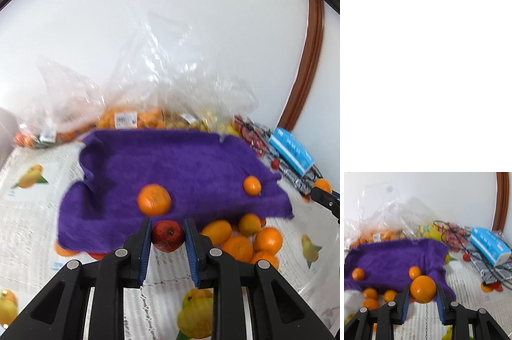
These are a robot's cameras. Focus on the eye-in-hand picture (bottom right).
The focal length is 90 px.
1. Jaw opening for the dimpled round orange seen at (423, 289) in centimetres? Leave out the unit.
3.0
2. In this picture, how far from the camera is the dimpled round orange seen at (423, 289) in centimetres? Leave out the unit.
9.9
